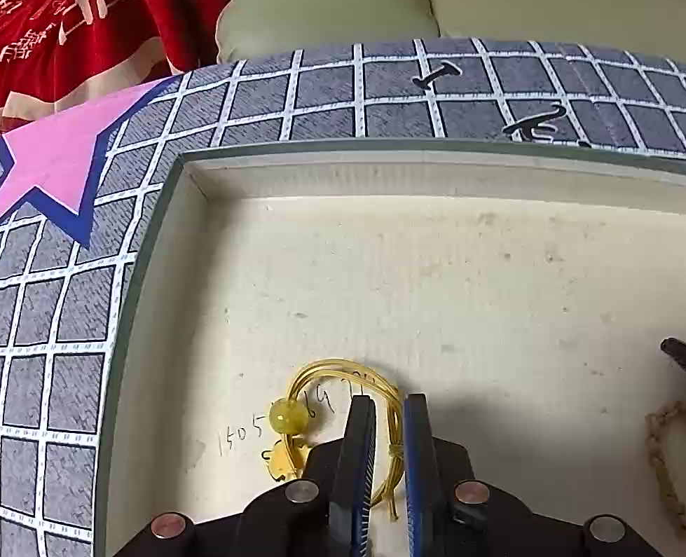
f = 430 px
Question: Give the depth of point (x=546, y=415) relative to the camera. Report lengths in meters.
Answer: About 0.137 m.

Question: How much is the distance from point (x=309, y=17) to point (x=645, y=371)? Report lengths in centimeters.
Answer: About 43.0 cm.

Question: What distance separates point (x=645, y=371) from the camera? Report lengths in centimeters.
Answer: About 13.7 cm.

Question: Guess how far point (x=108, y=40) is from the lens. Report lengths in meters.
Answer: About 0.529 m.

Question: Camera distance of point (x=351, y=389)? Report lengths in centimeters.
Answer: About 15.1 cm.

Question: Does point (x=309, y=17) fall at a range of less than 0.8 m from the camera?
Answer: Yes.

